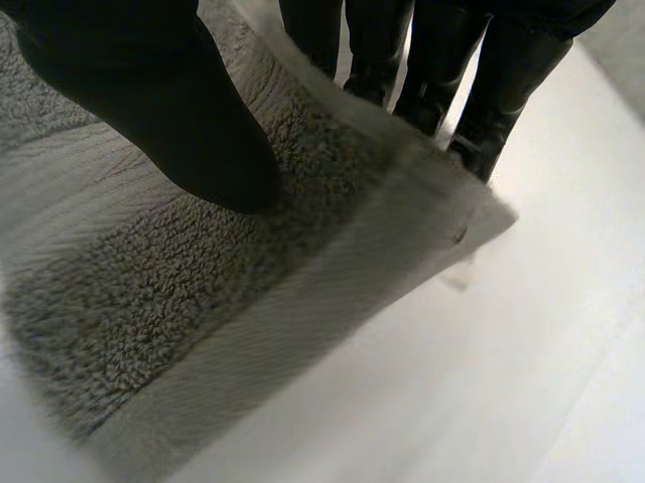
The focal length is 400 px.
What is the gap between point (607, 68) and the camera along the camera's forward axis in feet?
1.668

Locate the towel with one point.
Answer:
(203, 283)

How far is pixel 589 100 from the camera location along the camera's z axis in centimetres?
47.5

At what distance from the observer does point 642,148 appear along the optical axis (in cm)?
47.7

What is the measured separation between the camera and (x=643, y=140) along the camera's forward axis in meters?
0.484

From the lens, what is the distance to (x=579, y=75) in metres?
0.486

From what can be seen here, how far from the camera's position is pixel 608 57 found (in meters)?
0.503

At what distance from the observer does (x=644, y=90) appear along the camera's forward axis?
0.490 meters
